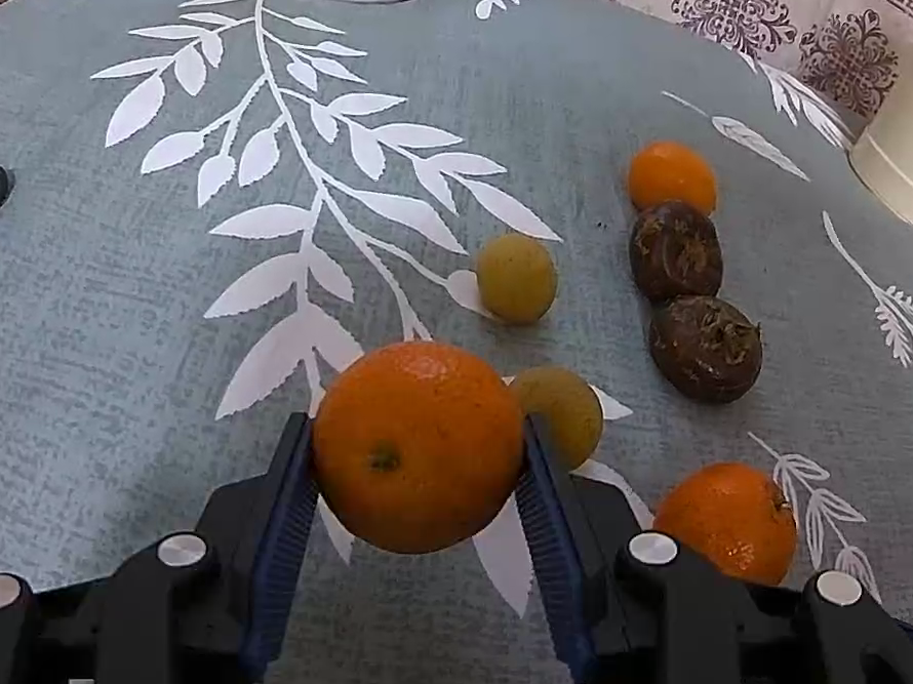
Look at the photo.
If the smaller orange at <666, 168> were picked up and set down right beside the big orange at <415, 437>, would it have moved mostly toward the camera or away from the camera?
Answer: Toward the camera.
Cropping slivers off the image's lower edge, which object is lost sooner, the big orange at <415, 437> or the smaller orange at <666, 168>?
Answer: The big orange.
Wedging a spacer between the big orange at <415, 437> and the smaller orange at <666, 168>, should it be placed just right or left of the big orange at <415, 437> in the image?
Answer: Right.
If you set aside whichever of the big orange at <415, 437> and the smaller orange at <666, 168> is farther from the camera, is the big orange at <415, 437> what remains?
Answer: Yes.
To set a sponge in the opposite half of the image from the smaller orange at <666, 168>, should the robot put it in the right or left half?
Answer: Left.
